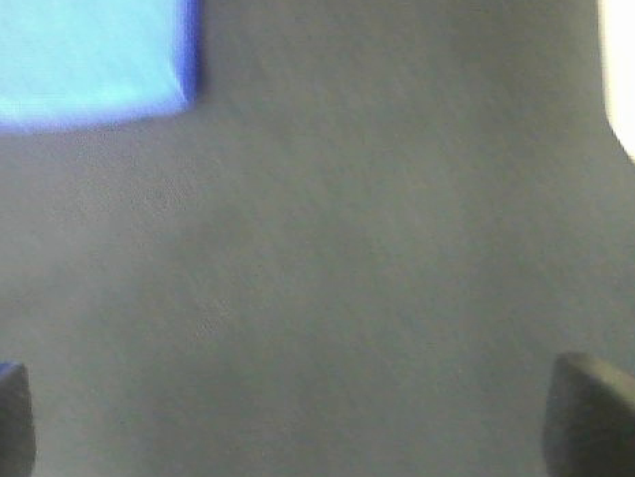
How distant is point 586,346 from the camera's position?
0.372 m

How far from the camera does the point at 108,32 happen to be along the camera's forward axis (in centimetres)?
44.3

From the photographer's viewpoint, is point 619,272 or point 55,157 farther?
point 55,157

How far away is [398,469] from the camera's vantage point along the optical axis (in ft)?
1.265

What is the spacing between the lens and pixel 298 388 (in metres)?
0.402

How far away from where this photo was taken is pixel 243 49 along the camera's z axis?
436 mm

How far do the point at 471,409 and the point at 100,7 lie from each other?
1.123ft

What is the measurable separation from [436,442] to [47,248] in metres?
0.275

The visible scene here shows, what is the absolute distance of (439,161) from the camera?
1.315 ft

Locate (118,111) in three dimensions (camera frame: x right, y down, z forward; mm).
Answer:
(-132, -84, 445)

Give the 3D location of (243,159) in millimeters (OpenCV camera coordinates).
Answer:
(-46, -50, 427)

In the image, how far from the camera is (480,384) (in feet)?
1.252

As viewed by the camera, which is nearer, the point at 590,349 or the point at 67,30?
the point at 590,349

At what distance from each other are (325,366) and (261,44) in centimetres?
20.5

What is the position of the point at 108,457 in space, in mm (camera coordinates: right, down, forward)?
(-130, 136, 423)

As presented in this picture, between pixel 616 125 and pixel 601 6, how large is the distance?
0.227 ft

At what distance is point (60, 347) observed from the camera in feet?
1.437

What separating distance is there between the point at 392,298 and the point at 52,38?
0.284 metres

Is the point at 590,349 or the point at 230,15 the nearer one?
the point at 590,349

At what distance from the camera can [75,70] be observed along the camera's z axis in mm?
446

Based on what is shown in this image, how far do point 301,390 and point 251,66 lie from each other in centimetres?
20.4
